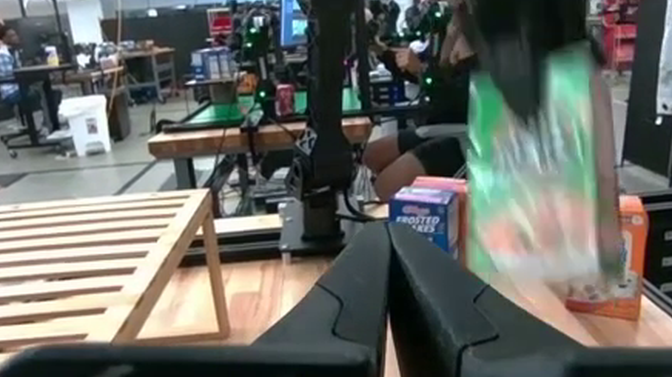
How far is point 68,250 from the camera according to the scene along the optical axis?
404 millimetres

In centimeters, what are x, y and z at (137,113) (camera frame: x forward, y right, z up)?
(544.4, -216.2, 82.9)

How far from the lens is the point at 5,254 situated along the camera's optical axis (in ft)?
1.331

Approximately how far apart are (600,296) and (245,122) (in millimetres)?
1410

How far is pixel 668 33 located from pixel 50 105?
563.1 centimetres

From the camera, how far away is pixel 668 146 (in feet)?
11.276

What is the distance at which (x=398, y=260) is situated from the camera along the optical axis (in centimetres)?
8.5

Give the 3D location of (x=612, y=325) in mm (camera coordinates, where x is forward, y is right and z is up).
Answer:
(517, 287, -142)

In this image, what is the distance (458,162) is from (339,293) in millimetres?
1699

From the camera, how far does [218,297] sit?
1.810 ft

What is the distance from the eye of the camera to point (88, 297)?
32.6 centimetres

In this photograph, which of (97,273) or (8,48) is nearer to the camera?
(97,273)

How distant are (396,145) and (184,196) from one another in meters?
1.439

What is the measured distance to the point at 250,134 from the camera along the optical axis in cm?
169.9

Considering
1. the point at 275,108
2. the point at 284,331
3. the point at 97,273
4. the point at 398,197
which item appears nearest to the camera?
the point at 284,331

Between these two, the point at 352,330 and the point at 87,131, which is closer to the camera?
the point at 352,330

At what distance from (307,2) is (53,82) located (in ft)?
17.861

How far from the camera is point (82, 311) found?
0.313 m

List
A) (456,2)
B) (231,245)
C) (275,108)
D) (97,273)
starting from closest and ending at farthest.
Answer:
(456,2)
(97,273)
(231,245)
(275,108)

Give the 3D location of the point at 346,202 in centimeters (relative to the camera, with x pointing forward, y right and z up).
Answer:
(79.3, 1.6, -2.1)

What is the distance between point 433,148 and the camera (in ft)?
5.464

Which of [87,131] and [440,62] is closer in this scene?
[440,62]

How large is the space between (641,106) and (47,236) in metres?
4.142
